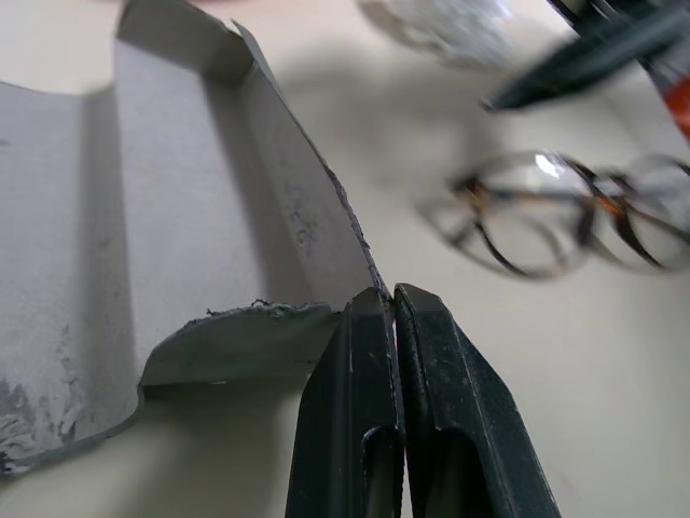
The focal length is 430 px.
the spot at pixel <460, 403> z-depth (mm) = 62
foreground pick, the spot at pixel <176, 188> vs the spot at pixel <311, 409> = spot at pixel <311, 409>
the spot at pixel <450, 169> vs the spot at pixel <129, 408> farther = spot at pixel <450, 169>
depth reading for the spot at pixel <179, 196> (mm) = 143
